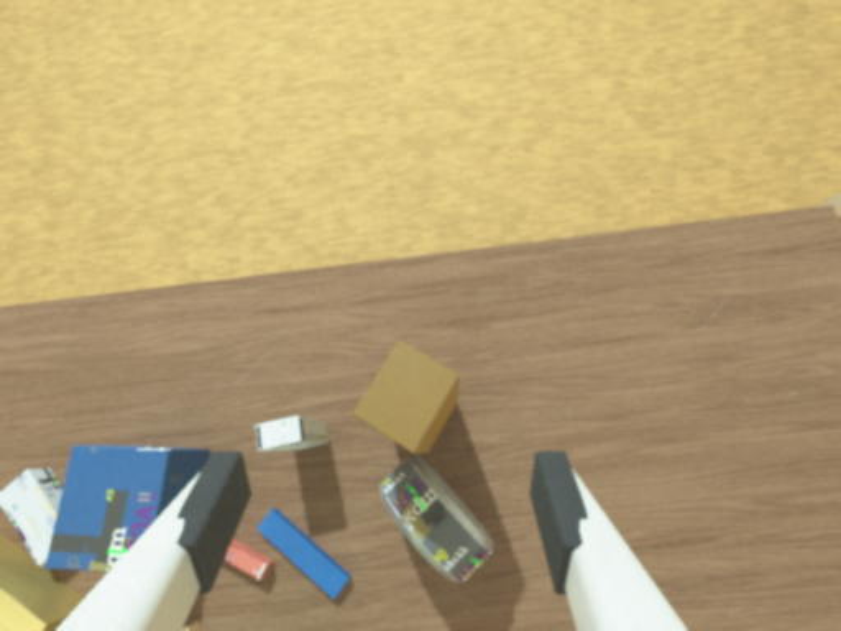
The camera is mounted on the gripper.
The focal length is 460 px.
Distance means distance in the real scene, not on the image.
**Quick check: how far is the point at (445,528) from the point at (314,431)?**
12.5 centimetres

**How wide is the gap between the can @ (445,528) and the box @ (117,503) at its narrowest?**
15.3 centimetres

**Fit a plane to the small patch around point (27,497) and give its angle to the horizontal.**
0 degrees

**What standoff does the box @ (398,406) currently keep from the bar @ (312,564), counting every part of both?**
10.5 centimetres

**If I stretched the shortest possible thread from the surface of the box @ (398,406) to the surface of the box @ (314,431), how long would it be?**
5.2 centimetres

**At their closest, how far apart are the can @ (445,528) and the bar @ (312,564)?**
6.5 centimetres

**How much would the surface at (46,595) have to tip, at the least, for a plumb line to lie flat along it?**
0 degrees

